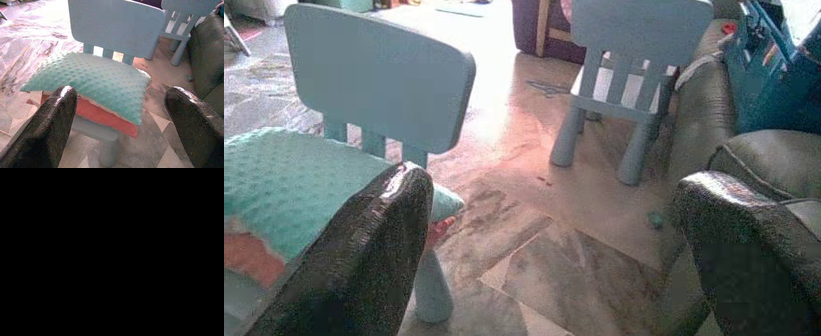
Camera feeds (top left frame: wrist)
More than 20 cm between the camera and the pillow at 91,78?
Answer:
yes
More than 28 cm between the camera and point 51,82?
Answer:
yes
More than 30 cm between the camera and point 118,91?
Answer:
yes
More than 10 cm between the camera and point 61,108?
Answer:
no
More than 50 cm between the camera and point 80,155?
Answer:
yes
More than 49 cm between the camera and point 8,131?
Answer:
yes
